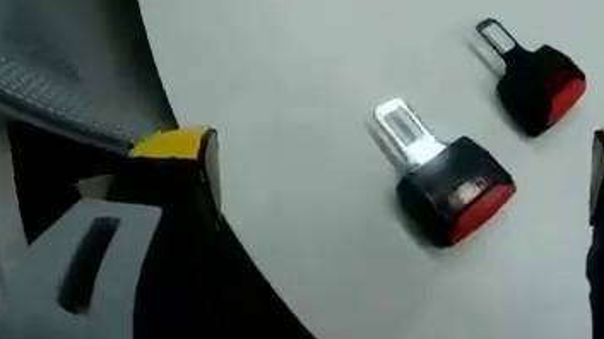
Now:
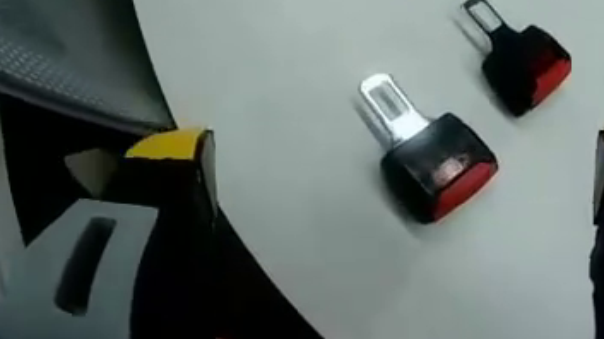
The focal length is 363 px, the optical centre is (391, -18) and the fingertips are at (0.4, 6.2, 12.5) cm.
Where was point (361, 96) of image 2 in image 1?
[376, 122]
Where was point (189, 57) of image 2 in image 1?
[200, 82]
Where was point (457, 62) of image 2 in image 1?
[471, 85]
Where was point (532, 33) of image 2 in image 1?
[546, 53]
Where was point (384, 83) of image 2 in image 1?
[398, 108]
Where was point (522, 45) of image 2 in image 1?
[536, 65]
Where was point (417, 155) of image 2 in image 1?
[433, 179]
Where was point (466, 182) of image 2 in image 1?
[483, 205]
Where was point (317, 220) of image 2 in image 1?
[334, 246]
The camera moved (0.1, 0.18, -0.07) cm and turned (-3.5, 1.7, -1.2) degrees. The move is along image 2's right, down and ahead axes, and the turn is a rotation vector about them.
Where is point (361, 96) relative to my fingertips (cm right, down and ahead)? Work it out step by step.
In image 1: (376, 122)
Lens distortion: small
With the camera's turn undone = (376, 122) rotated by (3.5, -1.7, 1.2) degrees = (363, 97)
Shift in x = 363 − 361 = 2 px, too small to triangulate
Depth ≈ 21.0 cm
Right of the camera ≈ -1.8 cm
Down from the camera ≈ 6.9 cm
Offset = (right, down, depth) − fingertips = (-1.8, 6.9, 21.0) − (0.4, 6.2, 12.5) = (-2.2, 0.7, 8.5) cm
Between the fingers? no
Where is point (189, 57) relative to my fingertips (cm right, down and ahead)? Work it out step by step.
In image 1: (200, 82)
Lens distortion: too large to triangulate
Depth ≈ 19.9 cm
Right of the camera ≈ -12.7 cm
Down from the camera ≈ 4.7 cm
Offset = (right, down, depth) − fingertips = (-12.7, 4.7, 19.9) − (0.4, 6.2, 12.5) = (-13.1, -1.5, 7.4) cm
Between the fingers? no
